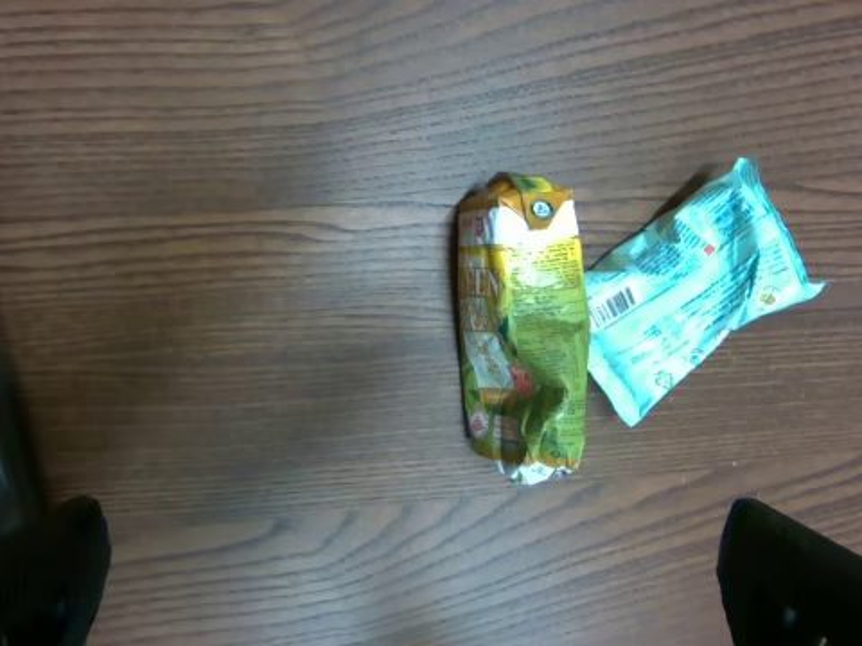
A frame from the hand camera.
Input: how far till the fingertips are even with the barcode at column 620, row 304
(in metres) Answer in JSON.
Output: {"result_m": 0.198}
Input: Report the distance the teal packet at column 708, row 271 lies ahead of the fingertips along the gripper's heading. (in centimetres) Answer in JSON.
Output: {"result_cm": 20.7}
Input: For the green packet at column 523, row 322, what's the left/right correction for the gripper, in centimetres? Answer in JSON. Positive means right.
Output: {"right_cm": 5.3}
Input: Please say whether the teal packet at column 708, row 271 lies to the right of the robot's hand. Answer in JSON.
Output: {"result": true}
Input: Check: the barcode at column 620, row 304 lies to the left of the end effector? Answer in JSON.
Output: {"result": false}
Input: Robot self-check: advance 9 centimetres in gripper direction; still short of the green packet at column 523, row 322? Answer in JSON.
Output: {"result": true}
